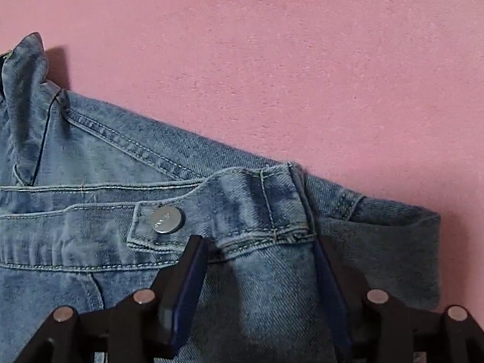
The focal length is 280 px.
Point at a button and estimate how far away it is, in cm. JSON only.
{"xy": [167, 220], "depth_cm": 12.3}
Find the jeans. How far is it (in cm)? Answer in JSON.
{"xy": [73, 266], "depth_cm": 12.5}
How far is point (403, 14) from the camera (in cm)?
13.7
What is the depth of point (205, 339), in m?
0.100
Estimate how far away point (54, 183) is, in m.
0.145
